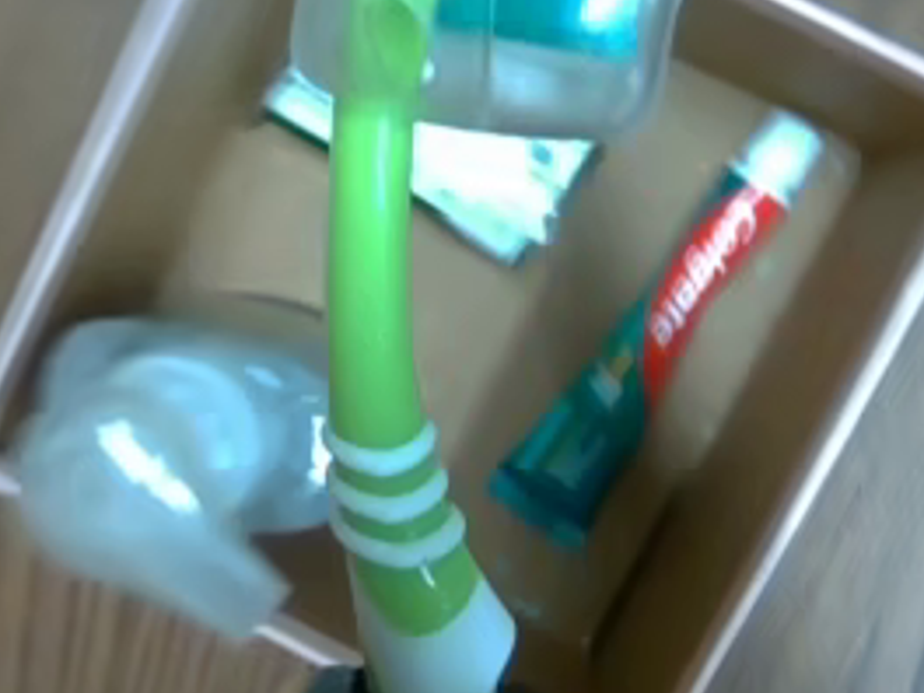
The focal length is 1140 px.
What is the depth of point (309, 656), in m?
0.283
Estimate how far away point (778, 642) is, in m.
0.365
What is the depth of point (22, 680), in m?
0.389
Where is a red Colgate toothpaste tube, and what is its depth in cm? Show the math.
Location: (565, 467)
Endpoints: (529, 522), (783, 116)
Span in pixels = √((783 - 529)² + (522 - 116)²) = 479 px
True span ≈ 14.6 cm
Distance from the camera = focal length × true span / span in pixels = 1140 × 14.6 / 479 = 34.7 cm
